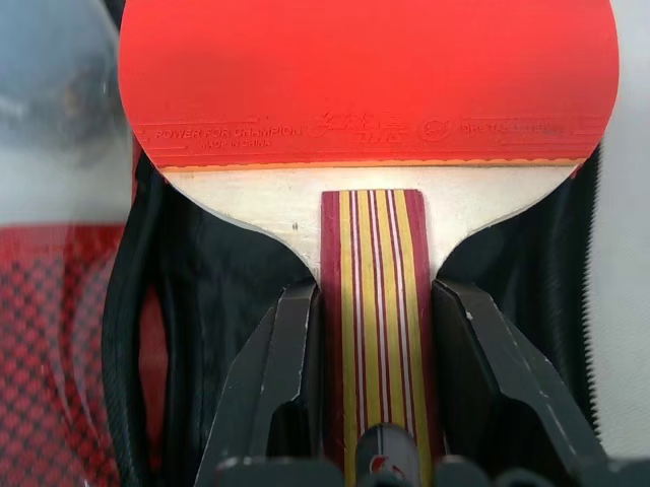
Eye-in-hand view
Of pixel (375, 136) and pixel (452, 305), which is a longer way from the camera?
=> pixel (375, 136)
What's the 3D distance pixel (338, 134) to pixel (415, 168)? Give it in meters. No need to be exact.
=> 0.02 m
Please report the distance between the lens and pixel (346, 70). Give it in meters. No need to be exact.
=> 0.10 m
what is distance between pixel (494, 70) and pixel (452, 305)
Give it in meters. No need to be exact.
=> 0.07 m
How far off is pixel (346, 70) from pixel (375, 136)? Give it in meters. No need to be exact.
=> 0.02 m
